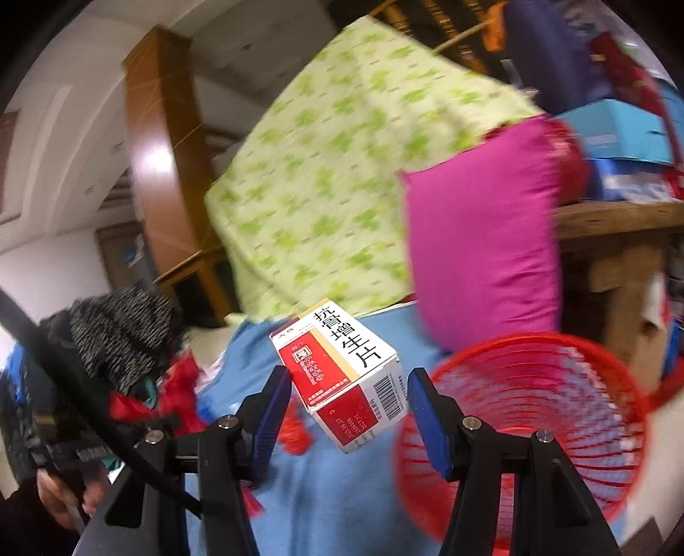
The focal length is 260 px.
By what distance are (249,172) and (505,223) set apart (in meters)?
1.24

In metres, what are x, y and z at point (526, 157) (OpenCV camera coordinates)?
(0.198, -0.158, 0.205)

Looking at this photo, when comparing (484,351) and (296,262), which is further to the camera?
(296,262)

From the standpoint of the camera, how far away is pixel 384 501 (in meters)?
0.25

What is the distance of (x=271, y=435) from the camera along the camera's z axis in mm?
87

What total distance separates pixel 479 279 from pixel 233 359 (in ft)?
2.59

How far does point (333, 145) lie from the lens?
1006 mm

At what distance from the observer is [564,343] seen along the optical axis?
213 mm

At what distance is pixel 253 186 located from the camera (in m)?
1.15

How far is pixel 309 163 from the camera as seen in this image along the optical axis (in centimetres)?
105.5

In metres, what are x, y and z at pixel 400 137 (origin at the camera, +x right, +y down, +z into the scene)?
(0.163, -0.494, 0.671)

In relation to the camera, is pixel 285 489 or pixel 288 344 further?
pixel 285 489

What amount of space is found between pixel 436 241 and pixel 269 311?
983mm

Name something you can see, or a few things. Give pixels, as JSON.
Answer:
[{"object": "cluttered wooden stand", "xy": [620, 223]}, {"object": "red mesh basket", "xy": [535, 411]}]

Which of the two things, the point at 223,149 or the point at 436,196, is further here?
the point at 223,149

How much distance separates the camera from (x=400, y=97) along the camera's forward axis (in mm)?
636

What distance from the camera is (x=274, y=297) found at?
121.9 cm

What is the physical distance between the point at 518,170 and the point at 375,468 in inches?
16.40
